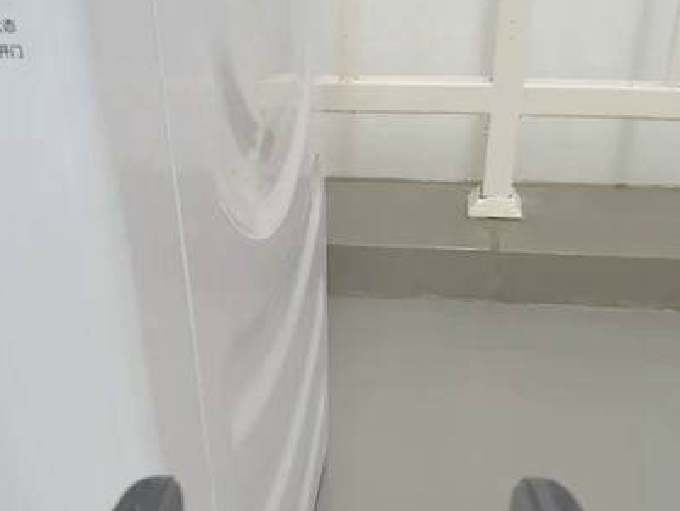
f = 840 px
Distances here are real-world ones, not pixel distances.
Going straight from the point at <119, 124> to the point at <331, 185> covers 96.4 cm.
The straight-line distance between the point at <277, 206> and the point at <582, 78> is 76.2 cm.
The distance between the lens and the point at <582, 78> is 113.9 cm.
The estimated depth of the point at <679, 359> from the camera is 94.0 cm.
For the point at <119, 124> versus the point at <287, 233>, closer to the camera is the point at <119, 124>.
Ranking the point at <331, 185> and the point at <277, 206> by depth, the farther comes out as the point at <331, 185>.
The distance from the camera to the point at <541, 97> is 109.2 cm.
